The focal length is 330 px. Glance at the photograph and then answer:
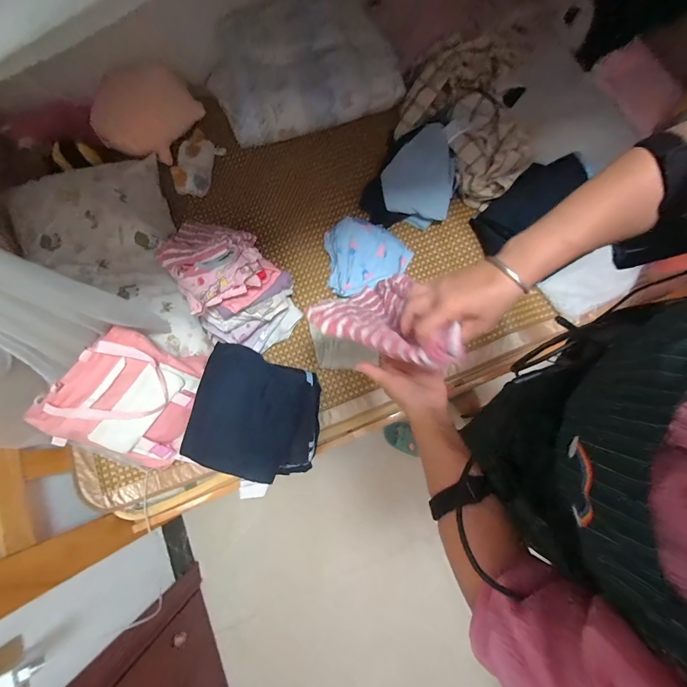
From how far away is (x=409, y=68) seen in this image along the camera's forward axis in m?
1.012

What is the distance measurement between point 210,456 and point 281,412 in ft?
0.464

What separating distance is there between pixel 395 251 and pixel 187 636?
4.259ft

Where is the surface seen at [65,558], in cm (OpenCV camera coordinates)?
(-56.6, 43.7, 66.8)

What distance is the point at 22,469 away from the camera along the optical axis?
0.673m

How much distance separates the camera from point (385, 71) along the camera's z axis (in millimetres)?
963

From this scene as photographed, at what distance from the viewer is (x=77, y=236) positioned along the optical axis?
823 mm

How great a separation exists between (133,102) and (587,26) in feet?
4.847

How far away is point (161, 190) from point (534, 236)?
1.050 meters

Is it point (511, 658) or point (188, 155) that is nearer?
point (511, 658)

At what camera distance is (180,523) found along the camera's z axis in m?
1.150

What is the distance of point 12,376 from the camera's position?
65.1 centimetres

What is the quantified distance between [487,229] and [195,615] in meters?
1.501

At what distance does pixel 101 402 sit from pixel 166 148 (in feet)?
2.682

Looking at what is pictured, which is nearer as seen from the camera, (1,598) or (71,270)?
(1,598)

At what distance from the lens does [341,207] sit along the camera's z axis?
1009 millimetres

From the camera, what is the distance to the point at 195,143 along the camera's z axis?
39.82 inches

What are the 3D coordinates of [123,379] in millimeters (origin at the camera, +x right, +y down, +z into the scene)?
(-453, 74, 677)

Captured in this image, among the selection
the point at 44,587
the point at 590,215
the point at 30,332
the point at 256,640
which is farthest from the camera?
the point at 256,640

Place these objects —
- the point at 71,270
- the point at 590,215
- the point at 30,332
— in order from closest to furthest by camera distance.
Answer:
the point at 590,215
the point at 30,332
the point at 71,270

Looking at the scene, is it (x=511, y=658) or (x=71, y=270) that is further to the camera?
(x=71, y=270)

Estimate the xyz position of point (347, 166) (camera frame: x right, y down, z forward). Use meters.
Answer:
(0.013, -0.555, 1.028)

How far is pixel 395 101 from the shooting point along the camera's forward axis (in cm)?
100.4
